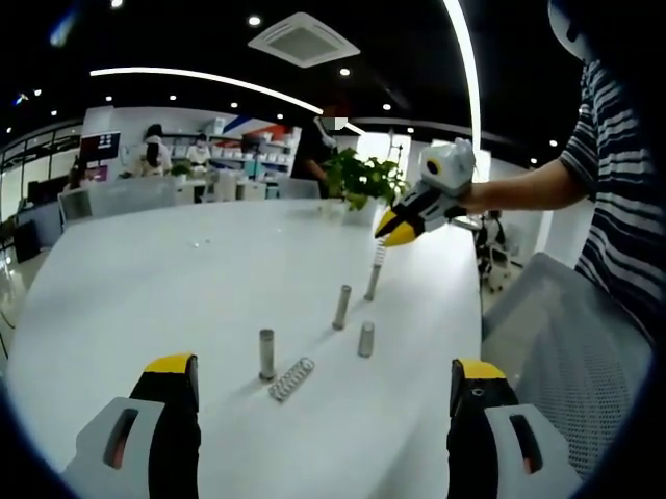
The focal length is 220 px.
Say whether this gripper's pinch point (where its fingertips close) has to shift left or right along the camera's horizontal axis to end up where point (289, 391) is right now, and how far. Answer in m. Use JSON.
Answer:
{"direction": "left", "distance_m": 0.039}

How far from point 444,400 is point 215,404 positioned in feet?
0.706

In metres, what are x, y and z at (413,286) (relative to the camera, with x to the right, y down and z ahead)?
(0.169, 0.059, 0.417)

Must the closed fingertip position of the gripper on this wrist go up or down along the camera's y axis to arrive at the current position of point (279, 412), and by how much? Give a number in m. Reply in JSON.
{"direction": "down", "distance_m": 0.070}

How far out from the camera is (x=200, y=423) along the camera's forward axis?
113 mm

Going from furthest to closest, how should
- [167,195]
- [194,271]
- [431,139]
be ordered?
1. [431,139]
2. [167,195]
3. [194,271]

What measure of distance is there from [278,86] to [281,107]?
2.876 ft

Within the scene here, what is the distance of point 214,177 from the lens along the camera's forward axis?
7.494 ft

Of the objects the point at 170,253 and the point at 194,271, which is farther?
the point at 170,253

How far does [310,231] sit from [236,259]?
32.8 centimetres

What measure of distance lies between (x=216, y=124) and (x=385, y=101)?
11.521 feet

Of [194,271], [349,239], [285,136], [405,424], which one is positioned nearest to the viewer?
[405,424]

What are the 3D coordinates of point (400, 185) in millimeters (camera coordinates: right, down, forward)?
(315, -319, 909)

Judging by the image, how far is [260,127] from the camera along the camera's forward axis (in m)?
4.233

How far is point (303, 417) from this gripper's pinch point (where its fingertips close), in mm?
82

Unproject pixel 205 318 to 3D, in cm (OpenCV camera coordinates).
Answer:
(-15.4, 7.7, 23.6)

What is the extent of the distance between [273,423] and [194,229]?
0.602 metres

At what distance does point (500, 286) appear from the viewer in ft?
8.078

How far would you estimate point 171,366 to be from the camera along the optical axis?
75 mm

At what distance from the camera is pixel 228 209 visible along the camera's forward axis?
2.918 feet

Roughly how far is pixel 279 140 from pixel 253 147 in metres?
1.463

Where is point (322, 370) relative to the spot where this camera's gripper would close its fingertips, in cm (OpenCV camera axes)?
(-1.1, 5.5, 8.4)

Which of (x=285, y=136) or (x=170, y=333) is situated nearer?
(x=170, y=333)

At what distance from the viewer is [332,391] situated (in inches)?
6.92

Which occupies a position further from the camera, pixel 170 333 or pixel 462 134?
pixel 462 134

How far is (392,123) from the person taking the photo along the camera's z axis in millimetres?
4187

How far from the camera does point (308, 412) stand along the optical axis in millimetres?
151
